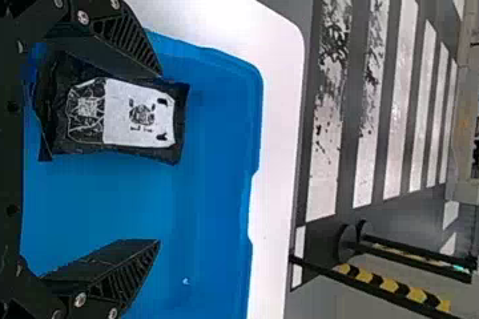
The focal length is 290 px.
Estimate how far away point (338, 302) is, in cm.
239.6
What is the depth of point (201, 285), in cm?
35.5
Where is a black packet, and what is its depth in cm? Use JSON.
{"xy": [125, 122], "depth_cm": 25.2}
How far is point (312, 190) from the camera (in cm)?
199.2
